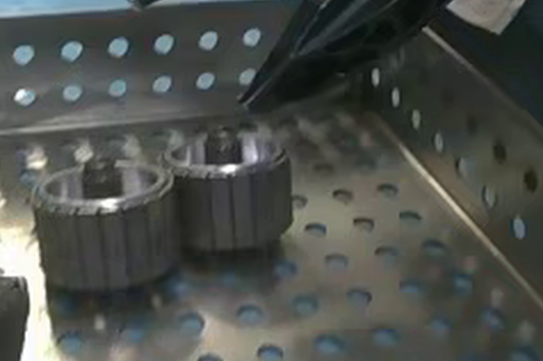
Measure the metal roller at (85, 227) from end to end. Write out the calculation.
Actual size ≈ 3.5 cm
Endpoints: (36, 233), (177, 217)
Apparent size = √((177 - 36)² + (233 - 217)²) = 142 px
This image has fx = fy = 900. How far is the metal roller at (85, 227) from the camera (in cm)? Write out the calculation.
Distance from the camera = focal length × actual size / apparent size = 900 × 3.5 / 142 = 22.2 cm
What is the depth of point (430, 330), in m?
0.22
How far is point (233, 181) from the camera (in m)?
0.23
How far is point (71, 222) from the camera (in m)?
0.22
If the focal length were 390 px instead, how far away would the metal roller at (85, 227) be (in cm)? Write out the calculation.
Distance from the camera = focal length × actual size / apparent size = 390 × 3.5 / 142 = 9.6 cm
